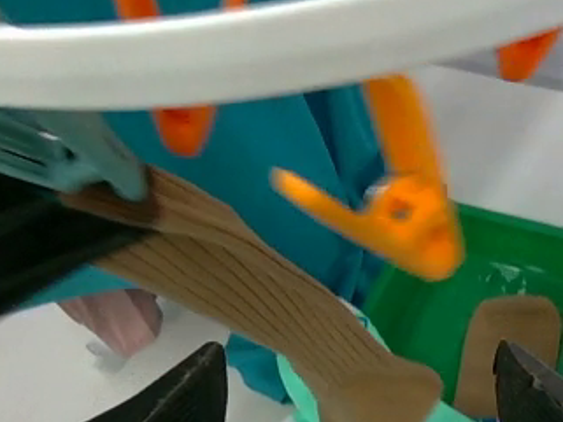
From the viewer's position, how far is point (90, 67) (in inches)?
5.44

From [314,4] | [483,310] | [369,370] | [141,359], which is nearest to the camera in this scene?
[314,4]

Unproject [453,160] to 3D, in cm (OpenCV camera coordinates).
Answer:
(18.3, -5.4, 71.8)

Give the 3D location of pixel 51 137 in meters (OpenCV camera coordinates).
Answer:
(-0.069, -0.022, 0.219)

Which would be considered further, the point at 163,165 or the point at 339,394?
the point at 163,165

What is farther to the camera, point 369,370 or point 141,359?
point 141,359

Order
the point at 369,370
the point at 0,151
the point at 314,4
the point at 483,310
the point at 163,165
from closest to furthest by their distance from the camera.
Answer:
the point at 314,4
the point at 0,151
the point at 369,370
the point at 163,165
the point at 483,310

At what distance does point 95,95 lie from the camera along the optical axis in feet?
0.467

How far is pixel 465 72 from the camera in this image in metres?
0.799

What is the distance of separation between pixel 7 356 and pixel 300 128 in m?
0.426

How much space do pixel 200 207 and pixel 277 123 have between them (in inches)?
11.91

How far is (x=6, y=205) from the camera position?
214mm

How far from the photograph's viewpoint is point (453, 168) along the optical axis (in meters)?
0.710

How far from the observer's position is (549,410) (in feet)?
0.319

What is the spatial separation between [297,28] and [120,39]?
33 mm

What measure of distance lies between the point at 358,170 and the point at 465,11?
1.669 feet

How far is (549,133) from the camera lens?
0.697 m

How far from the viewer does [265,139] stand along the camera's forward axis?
1.709 ft

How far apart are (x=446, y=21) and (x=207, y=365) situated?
0.254 feet

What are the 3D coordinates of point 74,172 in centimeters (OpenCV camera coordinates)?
(-6.1, -1.1, 21.6)

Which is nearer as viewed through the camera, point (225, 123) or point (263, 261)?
point (263, 261)

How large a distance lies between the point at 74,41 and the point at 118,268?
11.2 cm

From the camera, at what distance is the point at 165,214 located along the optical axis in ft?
0.740
